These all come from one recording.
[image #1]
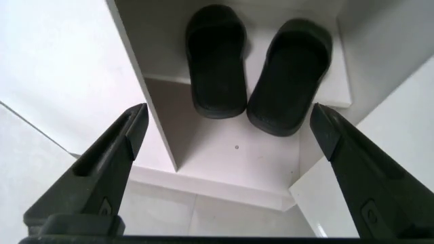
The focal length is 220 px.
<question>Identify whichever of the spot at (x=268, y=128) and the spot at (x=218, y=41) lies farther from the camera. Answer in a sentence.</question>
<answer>Depth comparison of the spot at (x=268, y=128) and the spot at (x=218, y=41): the farther is the spot at (x=218, y=41).</answer>
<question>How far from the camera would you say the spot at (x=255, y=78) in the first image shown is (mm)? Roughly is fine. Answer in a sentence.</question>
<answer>The camera sees the spot at (x=255, y=78) in the first image shown at a depth of 299 mm.</answer>
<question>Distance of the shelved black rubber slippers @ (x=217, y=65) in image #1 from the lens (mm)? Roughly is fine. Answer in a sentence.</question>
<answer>The shelved black rubber slippers @ (x=217, y=65) in image #1 sits 296 mm from the camera.</answer>
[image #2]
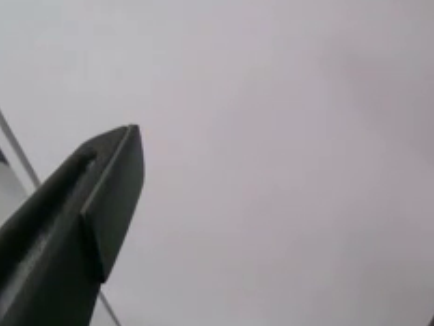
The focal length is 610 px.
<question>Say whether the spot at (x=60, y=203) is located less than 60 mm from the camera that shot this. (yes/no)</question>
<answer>no</answer>
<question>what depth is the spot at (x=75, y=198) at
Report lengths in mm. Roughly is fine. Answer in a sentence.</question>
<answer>In this image, the depth of the spot at (x=75, y=198) is roughly 103 mm.</answer>
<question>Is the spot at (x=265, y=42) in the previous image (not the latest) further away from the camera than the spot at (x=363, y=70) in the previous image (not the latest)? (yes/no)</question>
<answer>yes</answer>
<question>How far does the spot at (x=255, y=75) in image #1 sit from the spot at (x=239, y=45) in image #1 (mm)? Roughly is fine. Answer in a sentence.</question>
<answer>From the spot at (x=239, y=45) in image #1 to the spot at (x=255, y=75) in image #1 it is 50 mm.</answer>
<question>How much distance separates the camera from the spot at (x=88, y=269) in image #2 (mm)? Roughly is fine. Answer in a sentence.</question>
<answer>Along the camera's viewing axis, the spot at (x=88, y=269) in image #2 is 105 mm out.</answer>
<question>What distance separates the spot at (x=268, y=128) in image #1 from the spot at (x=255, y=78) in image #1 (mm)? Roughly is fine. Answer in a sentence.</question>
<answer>The Euclidean distance from the spot at (x=268, y=128) in image #1 to the spot at (x=255, y=78) in image #1 measures 78 mm.</answer>
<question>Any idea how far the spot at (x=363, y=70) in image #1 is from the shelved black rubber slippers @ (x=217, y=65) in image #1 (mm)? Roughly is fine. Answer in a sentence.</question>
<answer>A string stretched from the spot at (x=363, y=70) in image #1 to the shelved black rubber slippers @ (x=217, y=65) in image #1 would measure 183 mm.</answer>
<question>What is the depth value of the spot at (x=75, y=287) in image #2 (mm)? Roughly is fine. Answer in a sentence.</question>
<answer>The scene depth at the spot at (x=75, y=287) in image #2 is 98 mm.</answer>
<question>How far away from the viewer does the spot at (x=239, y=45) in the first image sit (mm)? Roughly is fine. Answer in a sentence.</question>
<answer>The z-distance from the camera to the spot at (x=239, y=45) in the first image is 308 mm.</answer>
